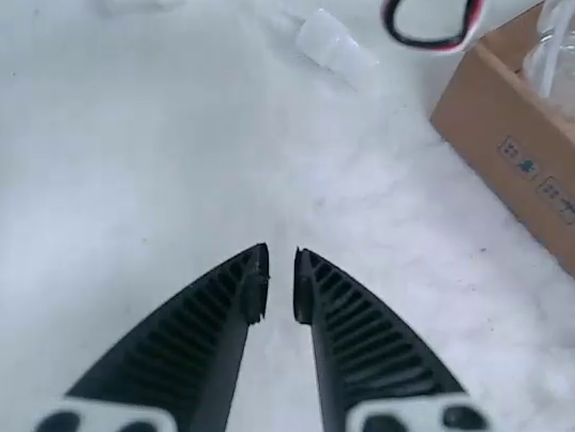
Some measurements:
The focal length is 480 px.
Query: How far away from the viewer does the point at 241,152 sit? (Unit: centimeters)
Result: Approximately 23.2 centimeters
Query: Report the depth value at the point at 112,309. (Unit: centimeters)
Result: Approximately 19.5 centimeters
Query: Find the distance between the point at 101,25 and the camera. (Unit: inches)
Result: Approximately 10.3 inches
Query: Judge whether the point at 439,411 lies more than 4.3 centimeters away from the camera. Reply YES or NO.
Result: YES
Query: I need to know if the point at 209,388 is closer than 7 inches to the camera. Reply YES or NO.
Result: YES
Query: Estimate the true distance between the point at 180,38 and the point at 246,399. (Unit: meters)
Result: Approximately 0.188 meters
